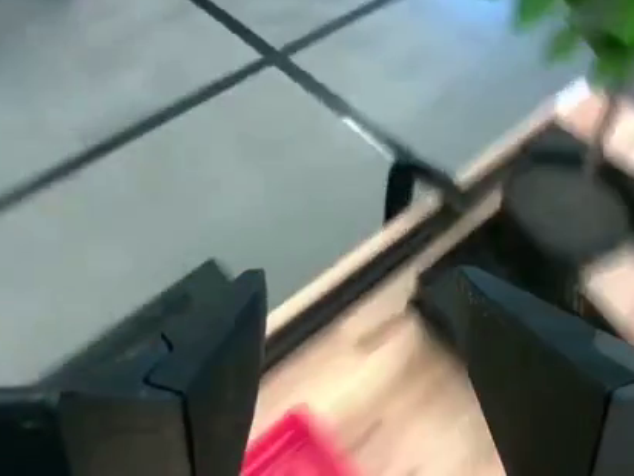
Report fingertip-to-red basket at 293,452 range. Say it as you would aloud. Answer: thirty-two centimetres
